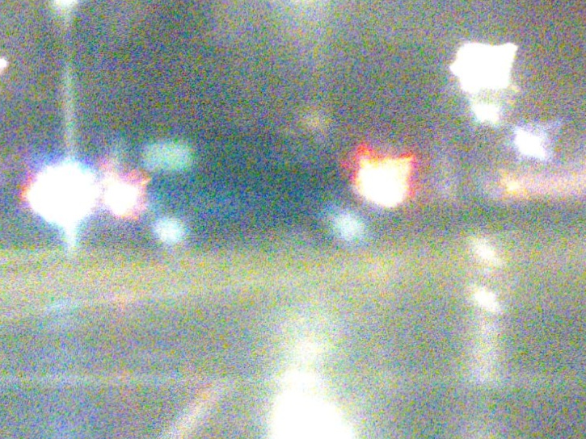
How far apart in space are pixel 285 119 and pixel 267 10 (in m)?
1.07

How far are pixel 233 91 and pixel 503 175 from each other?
2694mm

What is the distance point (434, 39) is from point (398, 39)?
34cm

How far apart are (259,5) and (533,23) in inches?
102

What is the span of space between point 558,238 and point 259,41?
3.39 metres

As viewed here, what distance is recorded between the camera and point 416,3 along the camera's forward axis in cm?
2624

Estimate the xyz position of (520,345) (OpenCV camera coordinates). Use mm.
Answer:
(2150, 1193, 26166)

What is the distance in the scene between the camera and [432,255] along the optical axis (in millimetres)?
26328

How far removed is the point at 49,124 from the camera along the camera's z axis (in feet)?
168

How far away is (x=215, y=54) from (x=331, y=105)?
121 centimetres

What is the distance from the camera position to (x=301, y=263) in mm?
26201

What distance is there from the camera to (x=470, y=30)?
2625 centimetres

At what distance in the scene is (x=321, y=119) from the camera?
26310 mm

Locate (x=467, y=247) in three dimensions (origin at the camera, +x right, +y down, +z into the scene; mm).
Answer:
(1663, 262, 26299)

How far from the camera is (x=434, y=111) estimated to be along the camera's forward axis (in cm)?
2636

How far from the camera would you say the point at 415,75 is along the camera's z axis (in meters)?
26.4

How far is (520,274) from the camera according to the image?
26356 millimetres

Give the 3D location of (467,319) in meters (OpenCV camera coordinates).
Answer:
(1.67, 0.95, 26.48)
